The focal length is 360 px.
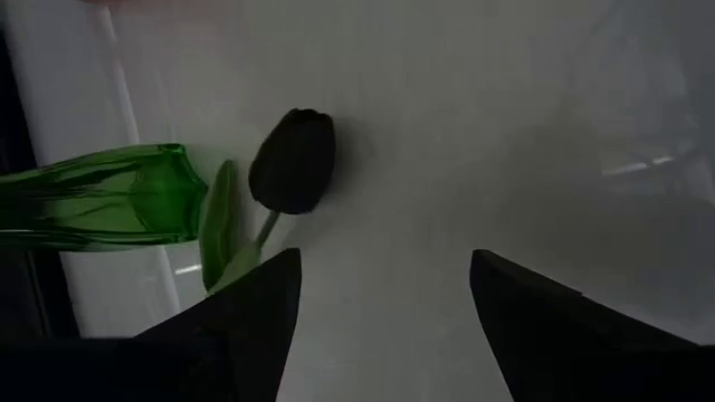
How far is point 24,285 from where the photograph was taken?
0.28 metres

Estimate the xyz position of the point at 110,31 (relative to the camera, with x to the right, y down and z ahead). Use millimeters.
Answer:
(-164, -113, 235)

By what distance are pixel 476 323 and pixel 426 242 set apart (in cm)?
4.1

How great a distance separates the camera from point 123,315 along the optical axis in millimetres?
272

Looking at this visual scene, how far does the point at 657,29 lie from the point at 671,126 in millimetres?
32

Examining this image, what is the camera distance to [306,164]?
14.9cm

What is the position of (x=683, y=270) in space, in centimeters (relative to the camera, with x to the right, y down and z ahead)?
(11.1, 2.3, 12.3)

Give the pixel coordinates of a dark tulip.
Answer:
[293,162]

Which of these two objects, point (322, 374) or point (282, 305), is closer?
point (282, 305)

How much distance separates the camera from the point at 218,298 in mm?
72

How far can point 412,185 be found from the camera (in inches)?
6.34

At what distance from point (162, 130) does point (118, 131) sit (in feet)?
0.15

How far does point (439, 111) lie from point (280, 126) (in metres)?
0.07

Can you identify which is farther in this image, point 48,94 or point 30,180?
point 48,94

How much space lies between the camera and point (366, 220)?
6.79 inches

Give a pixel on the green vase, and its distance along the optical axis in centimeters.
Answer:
(105,203), 17.6 centimeters

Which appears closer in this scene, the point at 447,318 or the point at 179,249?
the point at 447,318

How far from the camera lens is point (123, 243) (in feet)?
0.61

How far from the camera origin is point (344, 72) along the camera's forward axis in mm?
167
